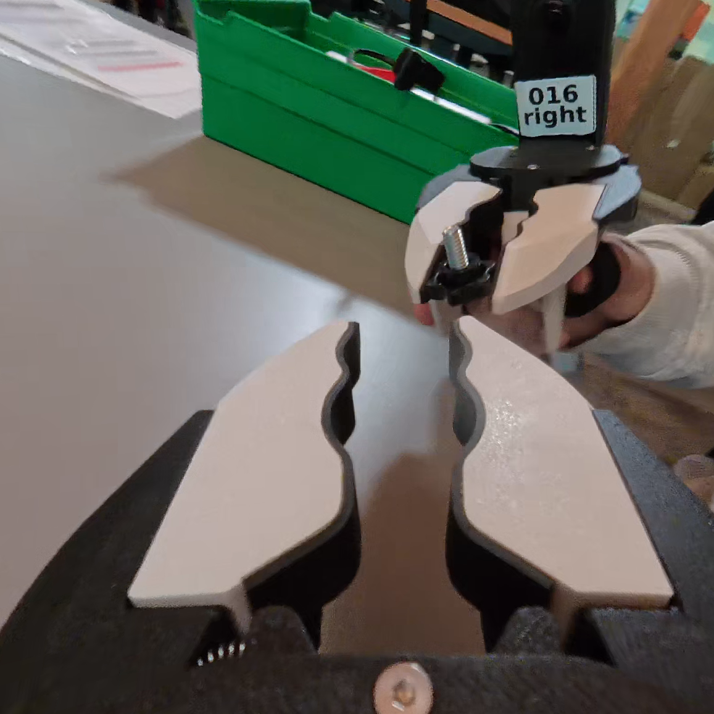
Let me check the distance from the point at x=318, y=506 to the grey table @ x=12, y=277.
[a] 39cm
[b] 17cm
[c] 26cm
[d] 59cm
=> c
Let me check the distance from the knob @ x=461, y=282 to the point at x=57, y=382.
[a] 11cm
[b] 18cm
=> b
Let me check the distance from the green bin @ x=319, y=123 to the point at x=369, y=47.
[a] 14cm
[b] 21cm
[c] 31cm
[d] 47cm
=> b
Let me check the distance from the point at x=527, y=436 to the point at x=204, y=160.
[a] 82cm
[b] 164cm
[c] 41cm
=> c
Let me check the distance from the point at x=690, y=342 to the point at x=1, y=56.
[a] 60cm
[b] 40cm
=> a
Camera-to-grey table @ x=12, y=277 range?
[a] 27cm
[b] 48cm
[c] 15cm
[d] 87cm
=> a
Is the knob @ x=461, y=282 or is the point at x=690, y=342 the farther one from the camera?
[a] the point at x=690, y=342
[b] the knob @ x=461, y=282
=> a
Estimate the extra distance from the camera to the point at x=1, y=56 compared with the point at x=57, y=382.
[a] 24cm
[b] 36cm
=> a
